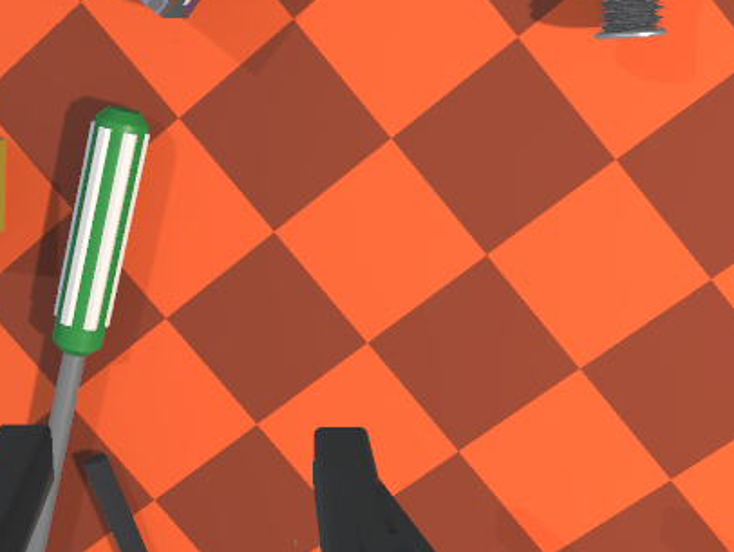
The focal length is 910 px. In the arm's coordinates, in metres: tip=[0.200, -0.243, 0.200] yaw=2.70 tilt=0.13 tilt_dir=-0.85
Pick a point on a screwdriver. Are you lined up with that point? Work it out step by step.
Screwdriver: pixel (89, 281)
Where the gripper would land: (274, 243)
Gap right in the image ≈ -0.050 m
Gap up in the image ≈ -0.009 m
Image right, in the arm's axes = (cos(yaw), sin(yaw)) = (cos(2.70), sin(2.70)) = (-0.904, 0.427)
Image up, in the arm's axes = (-sin(yaw), cos(yaw)) = (-0.427, -0.904)
Move = gap right * image right + gap up * image up = -0.050 * (-0.904, 0.427) + (-0.009) * (-0.427, -0.904) = (0.049, -0.013) m
New position = tip + move = (0.200, -0.243) + (0.049, -0.013) = (0.249, -0.256) m
Distance to move = sqrt(0.049^2 + (-0.013)^2) = 0.051 m
Lined up (within 0.02 m)? 0.051 >= 0.02, so no
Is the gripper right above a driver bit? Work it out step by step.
Driver bit: pixel (122, 523)
Where the gripper would land: (274, 243)
Gap right in the image ≈ -0.046 m
Gap up in the image ≈ -0.088 m
Image right, in the arm's axes = (cos(yaw), sin(yaw)) = (cos(2.70), sin(2.70)) = (-0.904, 0.427)
Image up, in the arm's axes = (-sin(yaw), cos(yaw)) = (-0.427, -0.904)
Move = gap right * image right + gap up * image up = -0.046 * (-0.904, 0.427) + (-0.088) * (-0.427, -0.904) = (0.079, 0.060) m
New position = tip + move = (0.200, -0.243) + (0.079, 0.060) = (0.279, -0.183) m
Distance to move = sqrt(0.079^2 + 0.060^2) = 0.099 m
Lined up (within 0.02 m)? 0.099 >= 0.02, so no
